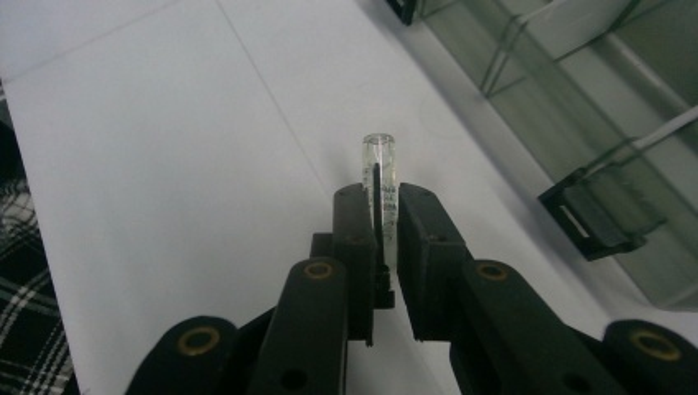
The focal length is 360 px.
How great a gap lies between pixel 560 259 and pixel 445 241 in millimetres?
78

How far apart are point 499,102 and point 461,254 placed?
0.089 m

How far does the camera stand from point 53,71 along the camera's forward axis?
16.7cm

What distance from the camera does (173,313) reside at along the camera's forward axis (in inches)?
5.08

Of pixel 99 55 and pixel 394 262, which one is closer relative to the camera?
pixel 394 262

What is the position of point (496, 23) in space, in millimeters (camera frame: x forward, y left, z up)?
(114, -47, 55)

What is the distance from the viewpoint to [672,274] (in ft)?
0.328

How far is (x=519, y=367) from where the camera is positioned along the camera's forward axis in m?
0.048

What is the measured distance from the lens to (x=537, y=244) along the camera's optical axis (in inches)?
5.02

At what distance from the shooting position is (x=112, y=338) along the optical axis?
0.128 metres

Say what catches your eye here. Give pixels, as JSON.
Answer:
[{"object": "small clear tube", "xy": [379, 168]}]

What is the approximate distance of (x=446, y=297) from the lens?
0.241ft

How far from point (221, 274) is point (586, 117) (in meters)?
0.129

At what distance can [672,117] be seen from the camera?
137mm

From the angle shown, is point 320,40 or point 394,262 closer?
point 394,262

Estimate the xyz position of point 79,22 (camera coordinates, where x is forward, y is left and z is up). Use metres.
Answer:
(0.176, 0.133, 0.087)

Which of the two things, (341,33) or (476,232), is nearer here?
(476,232)

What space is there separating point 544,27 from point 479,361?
0.357 feet
